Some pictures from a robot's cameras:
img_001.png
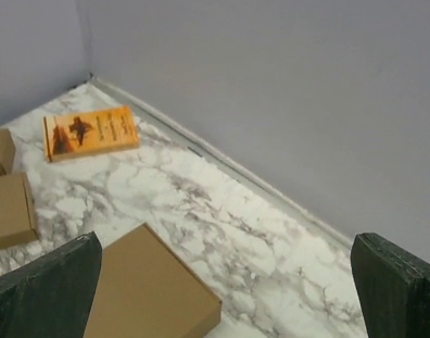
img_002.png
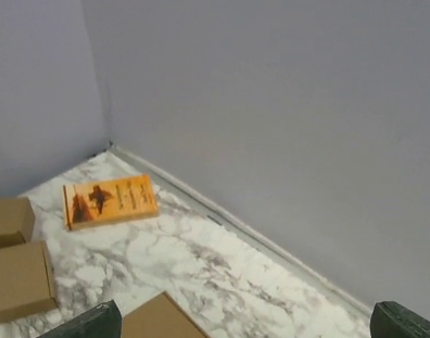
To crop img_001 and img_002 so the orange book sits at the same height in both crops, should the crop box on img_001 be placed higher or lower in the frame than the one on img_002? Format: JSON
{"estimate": "higher"}
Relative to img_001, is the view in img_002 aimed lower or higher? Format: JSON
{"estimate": "higher"}
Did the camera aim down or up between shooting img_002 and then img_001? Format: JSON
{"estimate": "down"}
